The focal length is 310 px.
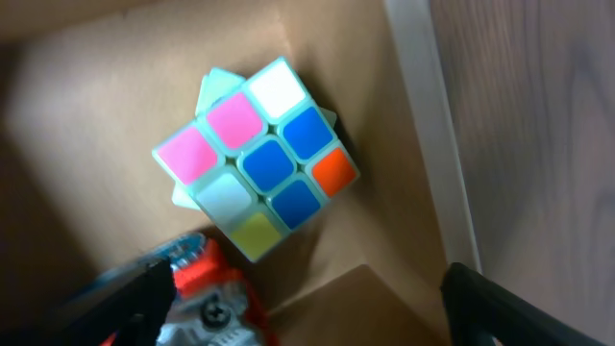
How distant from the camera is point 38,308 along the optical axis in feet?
0.50

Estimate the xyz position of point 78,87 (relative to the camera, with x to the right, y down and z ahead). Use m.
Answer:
(-0.102, -0.038, 0.139)

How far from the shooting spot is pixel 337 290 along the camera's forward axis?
192mm

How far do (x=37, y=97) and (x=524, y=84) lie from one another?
28.1cm

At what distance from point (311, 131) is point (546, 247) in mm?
255

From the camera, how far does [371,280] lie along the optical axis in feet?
0.62

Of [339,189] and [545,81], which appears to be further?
[545,81]

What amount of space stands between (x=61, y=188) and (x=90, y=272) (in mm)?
45

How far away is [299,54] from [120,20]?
0.269 ft

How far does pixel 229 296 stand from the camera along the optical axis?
12.8 centimetres

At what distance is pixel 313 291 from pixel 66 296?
133 mm

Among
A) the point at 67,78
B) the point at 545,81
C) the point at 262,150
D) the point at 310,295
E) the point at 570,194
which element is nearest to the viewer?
the point at 262,150

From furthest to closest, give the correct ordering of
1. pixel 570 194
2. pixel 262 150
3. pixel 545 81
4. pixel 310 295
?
pixel 570 194 > pixel 545 81 > pixel 310 295 > pixel 262 150

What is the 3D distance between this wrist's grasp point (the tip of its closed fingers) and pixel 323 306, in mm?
102

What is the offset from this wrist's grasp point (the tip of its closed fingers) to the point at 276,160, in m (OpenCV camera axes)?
(-0.010, -0.039, 0.022)

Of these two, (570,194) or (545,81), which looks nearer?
(545,81)

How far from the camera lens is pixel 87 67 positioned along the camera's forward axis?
0.453 ft

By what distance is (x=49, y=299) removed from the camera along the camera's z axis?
0.504 ft

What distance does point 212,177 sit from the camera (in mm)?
111

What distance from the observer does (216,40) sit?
15.2 cm

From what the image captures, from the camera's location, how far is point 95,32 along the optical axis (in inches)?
5.36

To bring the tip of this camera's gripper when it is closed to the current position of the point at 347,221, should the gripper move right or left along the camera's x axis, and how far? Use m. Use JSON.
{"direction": "right", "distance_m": 0.027}

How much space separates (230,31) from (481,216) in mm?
210

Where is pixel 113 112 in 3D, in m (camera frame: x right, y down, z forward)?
(-0.089, -0.028, 0.145)

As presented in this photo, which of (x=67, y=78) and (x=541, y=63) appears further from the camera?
(x=541, y=63)

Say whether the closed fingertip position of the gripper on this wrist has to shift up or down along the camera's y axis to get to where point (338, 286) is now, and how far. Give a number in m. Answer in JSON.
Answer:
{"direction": "down", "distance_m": 0.037}

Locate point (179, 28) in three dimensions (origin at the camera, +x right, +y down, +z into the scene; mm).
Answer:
(-59, -67, 145)
